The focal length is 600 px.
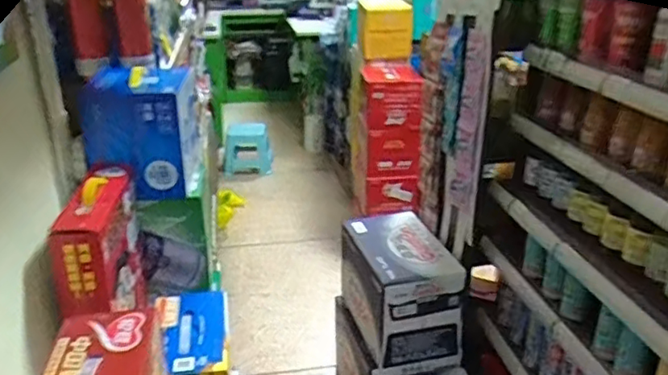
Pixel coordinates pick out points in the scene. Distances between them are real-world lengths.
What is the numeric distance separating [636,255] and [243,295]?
1532 mm

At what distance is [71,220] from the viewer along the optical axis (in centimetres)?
84.5

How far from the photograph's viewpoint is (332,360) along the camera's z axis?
1986 millimetres

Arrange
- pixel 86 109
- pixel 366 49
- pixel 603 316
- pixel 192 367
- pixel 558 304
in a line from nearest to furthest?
pixel 192 367, pixel 86 109, pixel 603 316, pixel 558 304, pixel 366 49

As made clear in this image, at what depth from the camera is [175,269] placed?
112.4 centimetres

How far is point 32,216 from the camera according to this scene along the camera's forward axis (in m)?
0.843

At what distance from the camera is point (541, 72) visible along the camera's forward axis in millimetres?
1286

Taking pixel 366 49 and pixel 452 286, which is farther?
pixel 366 49

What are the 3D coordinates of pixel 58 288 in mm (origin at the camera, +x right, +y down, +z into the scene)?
(-385, 141, 830)

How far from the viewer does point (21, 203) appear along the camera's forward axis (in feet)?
2.684

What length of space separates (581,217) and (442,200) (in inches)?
16.13

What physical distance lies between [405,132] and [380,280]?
2.452 ft

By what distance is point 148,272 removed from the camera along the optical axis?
1.116 m

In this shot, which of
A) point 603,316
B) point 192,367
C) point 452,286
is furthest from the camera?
point 452,286

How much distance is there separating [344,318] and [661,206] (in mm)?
982

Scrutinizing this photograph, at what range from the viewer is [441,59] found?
4.497ft

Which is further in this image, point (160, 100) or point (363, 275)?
point (363, 275)

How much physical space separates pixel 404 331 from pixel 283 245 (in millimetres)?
1153

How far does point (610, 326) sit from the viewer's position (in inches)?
44.47

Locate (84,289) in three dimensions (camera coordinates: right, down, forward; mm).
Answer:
(-350, 143, 832)

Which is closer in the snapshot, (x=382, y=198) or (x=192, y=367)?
(x=192, y=367)

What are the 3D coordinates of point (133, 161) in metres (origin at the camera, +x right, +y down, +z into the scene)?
(-0.347, -0.045, 1.026)

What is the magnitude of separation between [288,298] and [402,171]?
66.4cm
